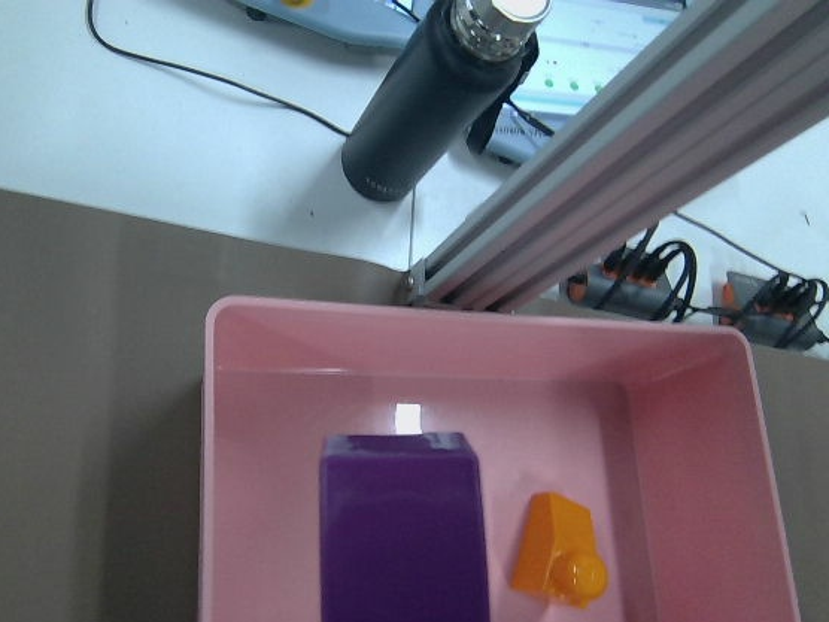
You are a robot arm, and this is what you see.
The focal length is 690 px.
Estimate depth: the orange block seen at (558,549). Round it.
The depth is 0.41 metres.
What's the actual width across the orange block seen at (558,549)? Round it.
Maybe 0.05 metres.
